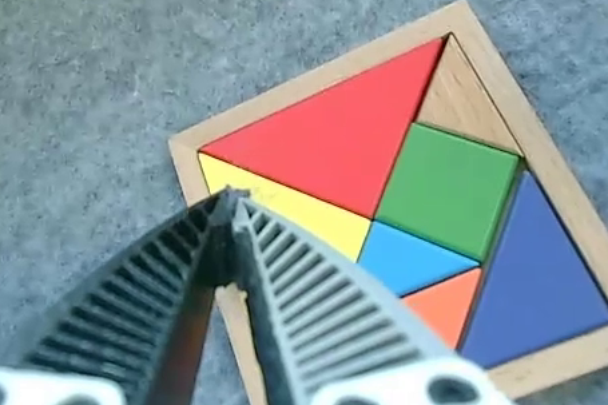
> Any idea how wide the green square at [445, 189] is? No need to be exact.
3 cm
